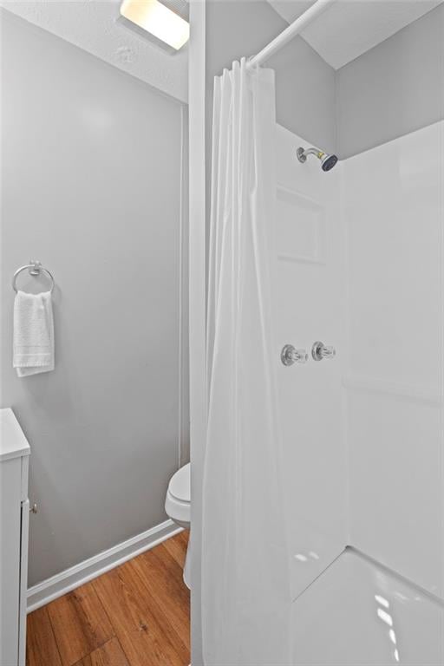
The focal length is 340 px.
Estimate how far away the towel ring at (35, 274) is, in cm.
152.7
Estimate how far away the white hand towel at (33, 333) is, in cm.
146.6
